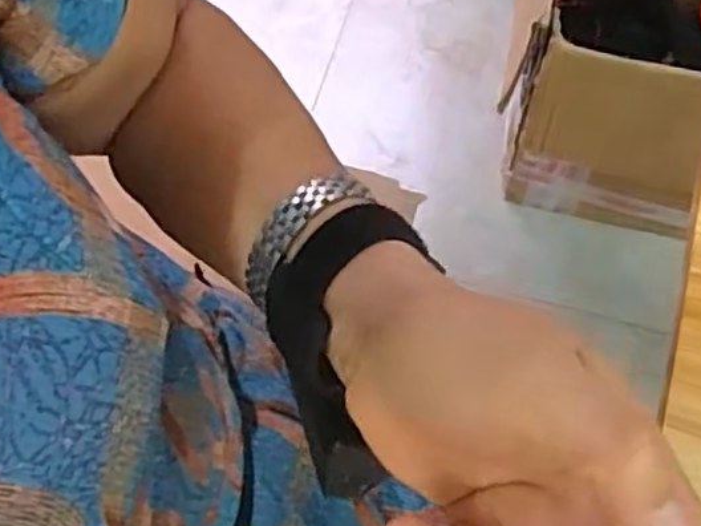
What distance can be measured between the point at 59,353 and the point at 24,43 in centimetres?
8.9

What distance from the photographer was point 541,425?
20.7 centimetres

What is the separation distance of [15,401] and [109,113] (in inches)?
5.61

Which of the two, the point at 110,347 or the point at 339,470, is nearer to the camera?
the point at 110,347

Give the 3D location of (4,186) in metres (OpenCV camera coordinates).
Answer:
(-0.091, -0.020, 0.225)

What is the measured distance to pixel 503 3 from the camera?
1.35m

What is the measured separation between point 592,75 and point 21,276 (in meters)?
0.81

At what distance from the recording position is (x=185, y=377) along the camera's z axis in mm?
389

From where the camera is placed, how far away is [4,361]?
0.23m

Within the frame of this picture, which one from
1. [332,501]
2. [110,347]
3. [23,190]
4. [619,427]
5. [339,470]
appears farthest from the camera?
[332,501]

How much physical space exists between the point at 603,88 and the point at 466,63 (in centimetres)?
45.0

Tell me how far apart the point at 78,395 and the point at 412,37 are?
1.23 meters

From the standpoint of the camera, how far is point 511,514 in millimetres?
249

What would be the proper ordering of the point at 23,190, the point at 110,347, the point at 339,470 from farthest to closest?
1. the point at 339,470
2. the point at 110,347
3. the point at 23,190

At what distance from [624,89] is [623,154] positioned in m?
0.12

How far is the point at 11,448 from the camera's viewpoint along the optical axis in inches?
9.11

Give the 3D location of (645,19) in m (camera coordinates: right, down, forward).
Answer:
(0.441, -0.363, 1.235)

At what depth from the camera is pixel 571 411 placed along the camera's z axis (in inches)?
8.00

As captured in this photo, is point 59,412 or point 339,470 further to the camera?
point 339,470

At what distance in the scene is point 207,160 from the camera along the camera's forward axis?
1.085 ft

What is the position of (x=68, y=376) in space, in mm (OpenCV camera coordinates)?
(-81, 32, 244)

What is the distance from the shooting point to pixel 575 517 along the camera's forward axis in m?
0.23

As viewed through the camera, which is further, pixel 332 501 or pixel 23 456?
pixel 332 501
